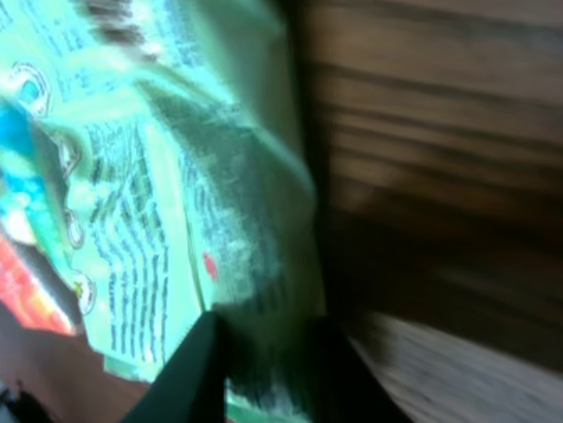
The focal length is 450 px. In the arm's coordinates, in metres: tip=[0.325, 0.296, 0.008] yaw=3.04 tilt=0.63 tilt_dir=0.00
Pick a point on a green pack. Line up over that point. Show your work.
Green pack: pixel (138, 160)
Going straight down, the gripper lands at: (279, 336)
Gap right in the image ≈ -0.032 m
Gap up in the image ≈ 0.034 m
Image right, in the arm's axes = (cos(yaw), sin(yaw)) = (cos(3.04), sin(3.04)) = (-0.995, 0.101)
Image up, in the arm's axes = (-sin(yaw), cos(yaw)) = (-0.101, -0.995)
Move = gap right × image right + gap up × image up = -0.032 × (-0.995, 0.101) + 0.034 × (-0.101, -0.995) = (0.028, -0.037) m
Goal = tip + move = (0.325, 0.296) + (0.028, -0.037) = (0.353, 0.259) m
Length of the move = √(0.028² + (-0.037)²) = 0.046 m
Lined up before the move (within 0.02 m)? 0.046 ≥ 0.02, so no
